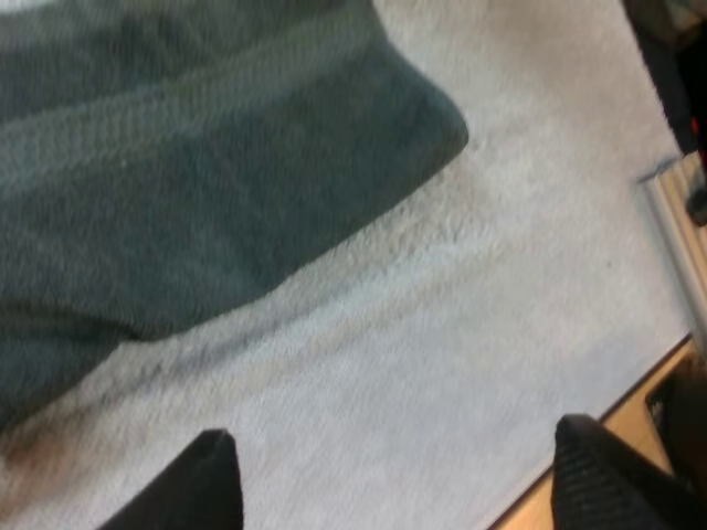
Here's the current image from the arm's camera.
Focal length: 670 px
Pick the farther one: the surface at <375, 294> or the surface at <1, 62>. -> surface at <375, 294>
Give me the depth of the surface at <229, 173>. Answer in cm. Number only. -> 29.1
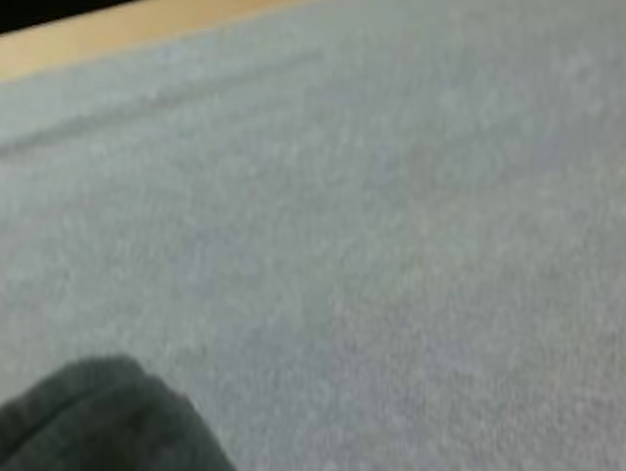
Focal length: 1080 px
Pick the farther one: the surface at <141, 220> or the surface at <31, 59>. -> surface at <31, 59>
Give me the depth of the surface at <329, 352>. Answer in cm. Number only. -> 45.6
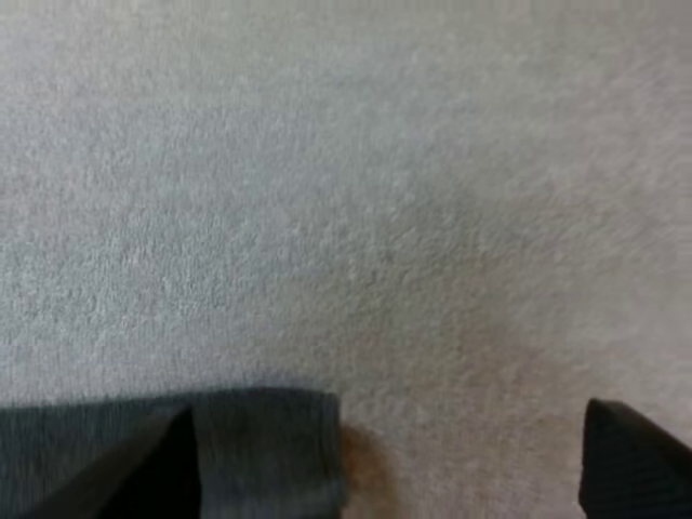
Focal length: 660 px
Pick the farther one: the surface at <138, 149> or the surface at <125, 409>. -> surface at <138, 149>
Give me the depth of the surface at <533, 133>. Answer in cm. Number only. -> 36.3
